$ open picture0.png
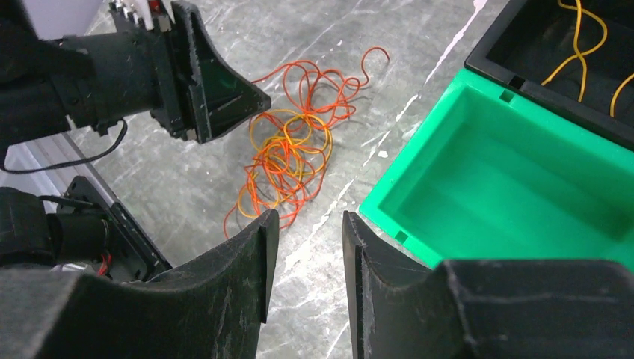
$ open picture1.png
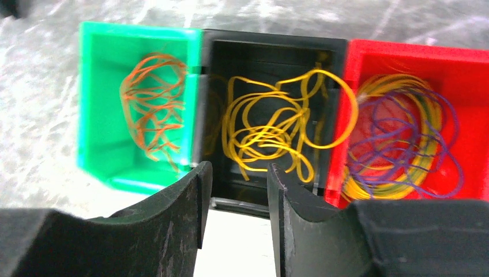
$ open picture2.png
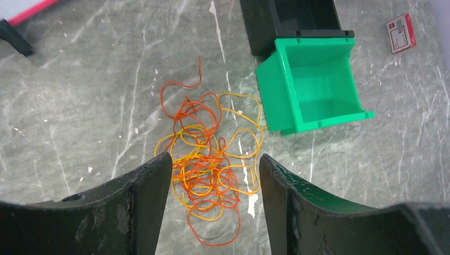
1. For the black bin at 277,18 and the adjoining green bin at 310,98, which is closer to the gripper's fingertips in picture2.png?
The black bin
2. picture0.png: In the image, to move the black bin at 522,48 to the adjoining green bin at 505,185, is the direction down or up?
Down
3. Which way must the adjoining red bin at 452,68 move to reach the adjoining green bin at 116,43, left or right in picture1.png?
Left
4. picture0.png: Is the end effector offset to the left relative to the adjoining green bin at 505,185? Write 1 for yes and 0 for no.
1
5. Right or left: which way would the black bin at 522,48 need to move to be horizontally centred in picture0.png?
Left
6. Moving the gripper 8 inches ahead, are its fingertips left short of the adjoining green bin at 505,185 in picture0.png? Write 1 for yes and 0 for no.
0
